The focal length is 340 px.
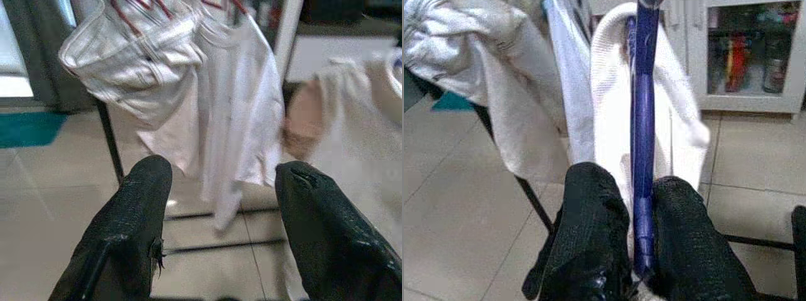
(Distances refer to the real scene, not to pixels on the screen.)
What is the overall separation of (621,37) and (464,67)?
0.330 meters

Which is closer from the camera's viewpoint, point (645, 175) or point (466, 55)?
point (645, 175)

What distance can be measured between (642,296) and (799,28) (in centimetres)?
101.3

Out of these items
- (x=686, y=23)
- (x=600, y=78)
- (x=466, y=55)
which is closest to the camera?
(x=600, y=78)

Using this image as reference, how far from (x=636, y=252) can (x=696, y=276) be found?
0.024 metres

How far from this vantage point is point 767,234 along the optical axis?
862mm

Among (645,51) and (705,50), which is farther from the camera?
(705,50)

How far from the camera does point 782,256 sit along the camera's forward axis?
2.671ft

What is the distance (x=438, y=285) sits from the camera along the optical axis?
0.975m

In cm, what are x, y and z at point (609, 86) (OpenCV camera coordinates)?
(0.2, -2.6, 13.3)

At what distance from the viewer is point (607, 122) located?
126 millimetres

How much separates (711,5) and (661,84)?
0.903 m

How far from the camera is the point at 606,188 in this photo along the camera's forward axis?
81 mm

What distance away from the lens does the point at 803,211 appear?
0.844 meters

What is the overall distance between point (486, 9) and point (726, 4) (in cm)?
74.0

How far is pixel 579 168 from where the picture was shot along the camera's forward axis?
94 mm

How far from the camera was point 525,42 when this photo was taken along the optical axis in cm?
41.4

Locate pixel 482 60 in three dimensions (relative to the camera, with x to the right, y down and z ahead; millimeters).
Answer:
(-146, -108, 396)

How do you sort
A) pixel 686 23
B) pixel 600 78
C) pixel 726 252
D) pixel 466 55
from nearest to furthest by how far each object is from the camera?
1. pixel 726 252
2. pixel 600 78
3. pixel 466 55
4. pixel 686 23

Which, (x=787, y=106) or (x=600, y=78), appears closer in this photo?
(x=600, y=78)

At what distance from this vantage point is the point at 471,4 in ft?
1.176

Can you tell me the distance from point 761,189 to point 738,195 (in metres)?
0.068

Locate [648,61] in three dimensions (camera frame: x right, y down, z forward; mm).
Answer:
(13, -27, 101)
